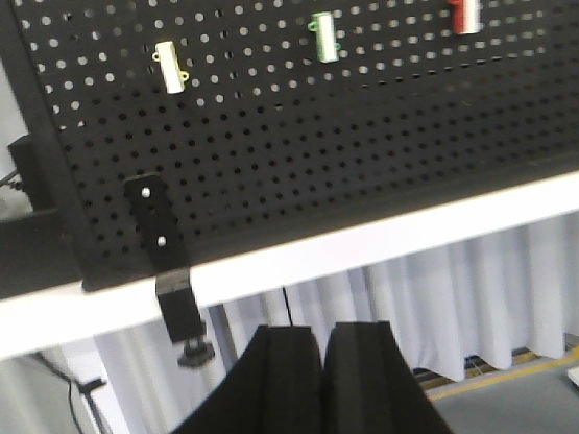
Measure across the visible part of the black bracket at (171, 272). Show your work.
Real size: about 18.3 cm
Endpoints: (142, 175), (199, 366)
Size in pixels = sqrt((199 - 142)^2 + (366 - 175)^2) = 199 px
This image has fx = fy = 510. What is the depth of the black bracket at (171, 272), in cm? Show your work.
Depth = focal length * real size / size in pixels = 510 * 18.3 / 199 = 46.9 cm
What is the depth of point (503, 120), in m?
0.501
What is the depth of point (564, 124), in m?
0.518
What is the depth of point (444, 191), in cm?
51.3
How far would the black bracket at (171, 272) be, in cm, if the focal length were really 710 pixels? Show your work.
Depth = focal length * real size / size in pixels = 710 * 18.3 / 199 = 65.3 cm
